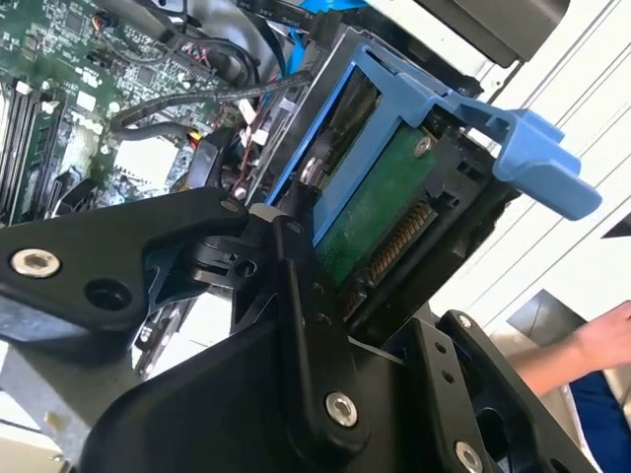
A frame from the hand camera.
Is the spot at column 170, row 73 more than 20 in from where the picture was taken?
no
how far is it the spot at column 201, row 75 to the spot at column 369, row 390
(in inches) Digits only.
11.6
Looking at this photo, what's the depth of the spot at column 301, row 311 in inches? Digits only.
3.2
Camera-to-spot at column 358, row 145 range in inches? Digits only.
5.1
Give me the direct distance from the spot at column 170, row 73 to the spot at column 358, row 145. (in inches) Digits only.
9.6
Quick one: the spot at column 201, row 75 nearer the lens than the spot at column 369, row 390?
no
